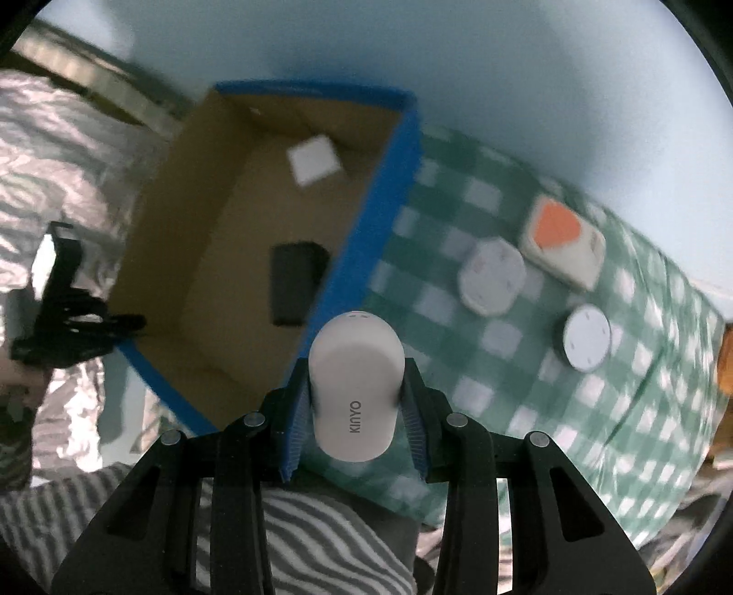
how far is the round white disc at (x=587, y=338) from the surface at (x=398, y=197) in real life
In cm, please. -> 21.6cm
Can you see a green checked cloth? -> yep
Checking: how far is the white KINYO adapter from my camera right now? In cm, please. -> 10.0cm
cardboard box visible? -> yep
